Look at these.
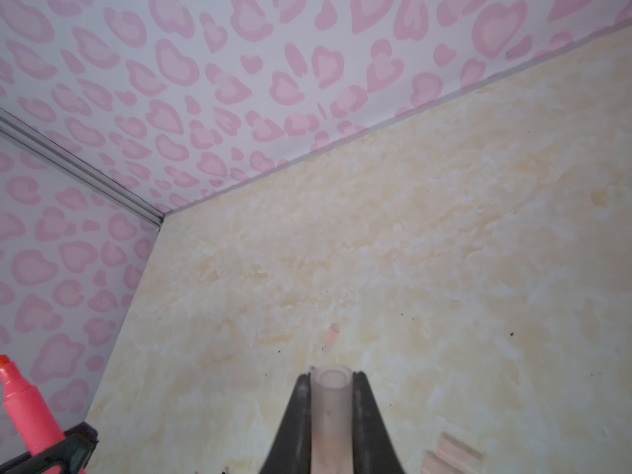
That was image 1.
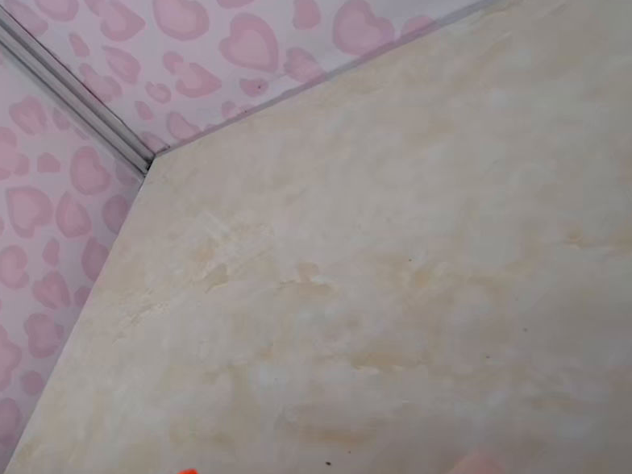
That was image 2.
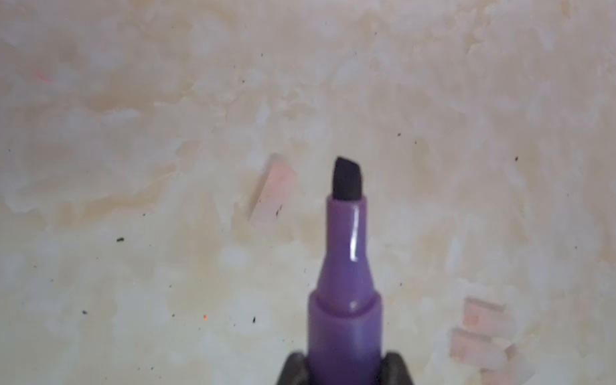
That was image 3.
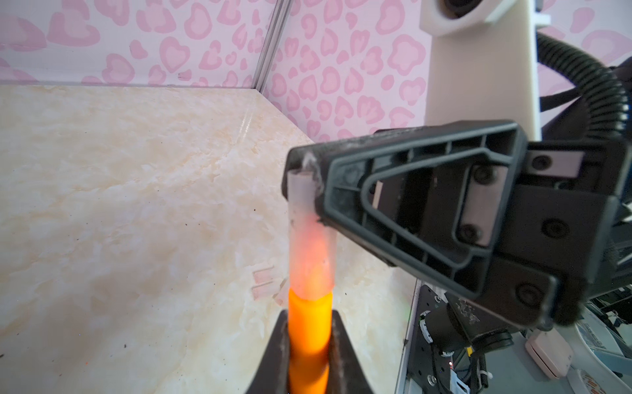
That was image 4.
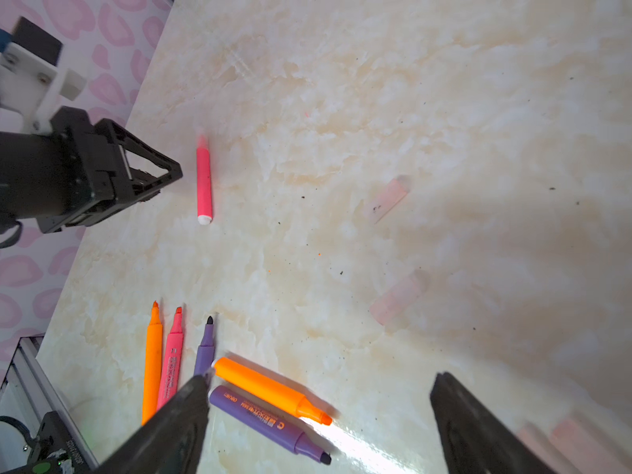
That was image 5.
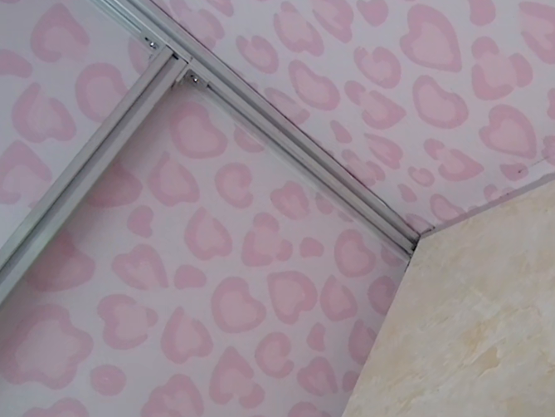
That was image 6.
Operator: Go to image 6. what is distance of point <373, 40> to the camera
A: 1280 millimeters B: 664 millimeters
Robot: B
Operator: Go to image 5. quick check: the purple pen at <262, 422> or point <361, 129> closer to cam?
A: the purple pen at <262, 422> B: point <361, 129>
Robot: A
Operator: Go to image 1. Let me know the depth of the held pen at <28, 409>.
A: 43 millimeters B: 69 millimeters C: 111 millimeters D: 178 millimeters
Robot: D
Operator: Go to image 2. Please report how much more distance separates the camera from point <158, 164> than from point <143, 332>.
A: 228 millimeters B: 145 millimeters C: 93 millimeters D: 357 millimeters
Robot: A
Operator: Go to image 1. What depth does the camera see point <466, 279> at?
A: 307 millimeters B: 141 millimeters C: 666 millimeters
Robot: A
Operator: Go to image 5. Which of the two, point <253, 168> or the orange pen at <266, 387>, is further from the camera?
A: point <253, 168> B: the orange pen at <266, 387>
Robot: A
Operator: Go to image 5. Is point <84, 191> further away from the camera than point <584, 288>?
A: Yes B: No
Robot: A
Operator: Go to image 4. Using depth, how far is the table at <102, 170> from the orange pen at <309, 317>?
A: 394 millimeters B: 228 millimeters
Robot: A
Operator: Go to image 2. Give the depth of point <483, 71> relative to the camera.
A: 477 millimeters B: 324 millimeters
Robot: A
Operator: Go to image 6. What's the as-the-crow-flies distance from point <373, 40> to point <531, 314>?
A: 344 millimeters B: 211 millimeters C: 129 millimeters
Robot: A
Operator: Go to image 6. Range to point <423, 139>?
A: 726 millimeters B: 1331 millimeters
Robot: A
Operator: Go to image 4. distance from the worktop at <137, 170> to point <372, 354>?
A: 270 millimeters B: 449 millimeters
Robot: B
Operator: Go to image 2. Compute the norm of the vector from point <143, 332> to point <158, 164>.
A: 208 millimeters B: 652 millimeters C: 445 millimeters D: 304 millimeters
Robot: D
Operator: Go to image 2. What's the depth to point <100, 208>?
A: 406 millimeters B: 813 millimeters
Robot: B
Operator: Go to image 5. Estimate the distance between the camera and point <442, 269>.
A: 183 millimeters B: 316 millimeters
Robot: A
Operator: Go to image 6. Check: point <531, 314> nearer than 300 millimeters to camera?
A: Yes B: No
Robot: B
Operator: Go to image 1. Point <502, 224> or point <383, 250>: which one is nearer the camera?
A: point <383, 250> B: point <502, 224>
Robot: B
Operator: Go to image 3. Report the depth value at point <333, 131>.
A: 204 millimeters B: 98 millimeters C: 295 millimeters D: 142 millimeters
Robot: C
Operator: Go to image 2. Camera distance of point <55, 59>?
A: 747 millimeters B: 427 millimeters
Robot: A
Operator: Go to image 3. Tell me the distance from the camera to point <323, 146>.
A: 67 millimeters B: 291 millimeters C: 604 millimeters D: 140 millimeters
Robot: B
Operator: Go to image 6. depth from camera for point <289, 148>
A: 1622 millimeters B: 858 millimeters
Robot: B
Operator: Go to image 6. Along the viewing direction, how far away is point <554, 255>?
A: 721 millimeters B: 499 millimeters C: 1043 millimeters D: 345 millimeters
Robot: B
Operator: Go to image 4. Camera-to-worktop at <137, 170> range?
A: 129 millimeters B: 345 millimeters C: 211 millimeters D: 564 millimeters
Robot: B
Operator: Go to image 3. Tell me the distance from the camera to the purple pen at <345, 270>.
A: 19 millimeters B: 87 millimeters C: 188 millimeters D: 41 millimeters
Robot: B
